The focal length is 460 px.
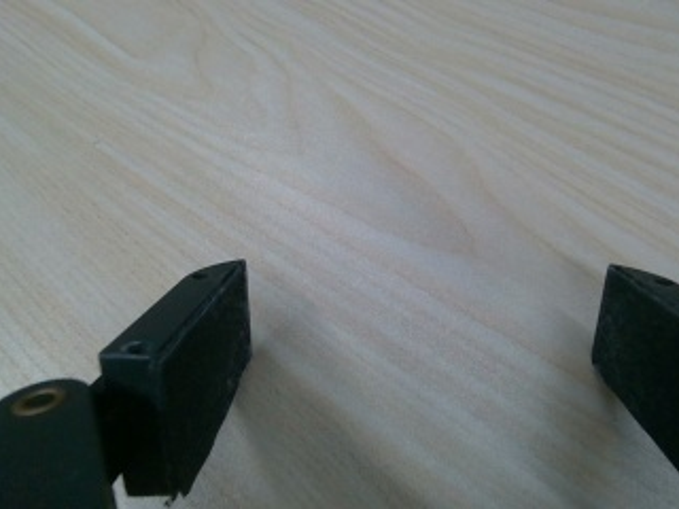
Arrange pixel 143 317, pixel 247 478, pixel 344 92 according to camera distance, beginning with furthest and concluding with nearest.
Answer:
pixel 344 92 > pixel 247 478 > pixel 143 317

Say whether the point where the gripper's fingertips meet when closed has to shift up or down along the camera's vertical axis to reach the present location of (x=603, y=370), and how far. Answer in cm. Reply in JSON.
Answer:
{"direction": "down", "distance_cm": 1.8}

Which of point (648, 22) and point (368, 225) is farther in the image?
point (648, 22)

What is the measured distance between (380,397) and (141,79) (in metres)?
0.126

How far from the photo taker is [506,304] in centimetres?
10.7

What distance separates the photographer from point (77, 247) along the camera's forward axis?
0.125 metres

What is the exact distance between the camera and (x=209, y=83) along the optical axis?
15.1 cm

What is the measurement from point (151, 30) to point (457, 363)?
15.2 centimetres

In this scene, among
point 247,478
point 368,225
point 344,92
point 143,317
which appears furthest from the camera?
point 344,92

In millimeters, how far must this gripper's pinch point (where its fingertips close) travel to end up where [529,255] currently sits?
30

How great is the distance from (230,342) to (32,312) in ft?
0.214

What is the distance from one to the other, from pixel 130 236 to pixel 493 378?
0.097 metres

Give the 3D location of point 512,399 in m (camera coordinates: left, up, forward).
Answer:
(-0.037, -0.031, 0.097)

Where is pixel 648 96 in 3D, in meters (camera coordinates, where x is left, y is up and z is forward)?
(-0.096, 0.049, 0.135)

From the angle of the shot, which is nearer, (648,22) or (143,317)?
(143,317)

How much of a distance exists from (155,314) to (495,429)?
7.0 cm

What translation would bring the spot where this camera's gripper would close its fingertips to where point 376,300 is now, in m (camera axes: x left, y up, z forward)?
(0.009, -0.004, -0.001)

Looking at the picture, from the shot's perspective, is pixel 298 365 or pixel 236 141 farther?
pixel 236 141

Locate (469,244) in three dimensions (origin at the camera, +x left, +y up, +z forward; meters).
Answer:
(-0.033, 0.002, 0.115)

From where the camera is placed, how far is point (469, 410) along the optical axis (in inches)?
3.79

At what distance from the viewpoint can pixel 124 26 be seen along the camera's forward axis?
0.168 m

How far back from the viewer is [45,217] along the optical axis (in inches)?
5.11

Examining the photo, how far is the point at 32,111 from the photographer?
15.0 cm

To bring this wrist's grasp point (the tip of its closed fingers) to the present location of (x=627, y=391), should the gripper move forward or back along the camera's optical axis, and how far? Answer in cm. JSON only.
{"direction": "back", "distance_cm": 3.3}

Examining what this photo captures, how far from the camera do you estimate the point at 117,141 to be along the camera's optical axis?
0.465 feet

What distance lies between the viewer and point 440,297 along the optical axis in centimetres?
10.9

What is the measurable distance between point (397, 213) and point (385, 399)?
48 mm
